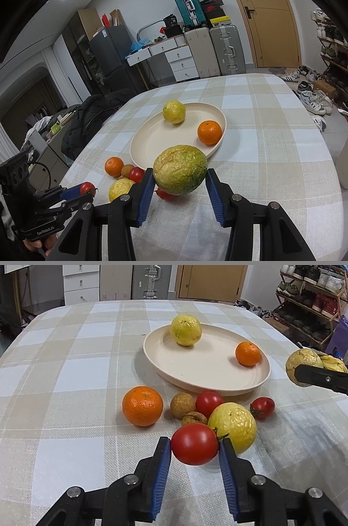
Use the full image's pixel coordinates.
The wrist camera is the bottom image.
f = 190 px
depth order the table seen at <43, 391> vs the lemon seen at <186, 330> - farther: lemon
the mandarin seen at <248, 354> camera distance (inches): 13
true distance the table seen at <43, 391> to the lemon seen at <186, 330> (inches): 11
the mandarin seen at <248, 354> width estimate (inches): 2
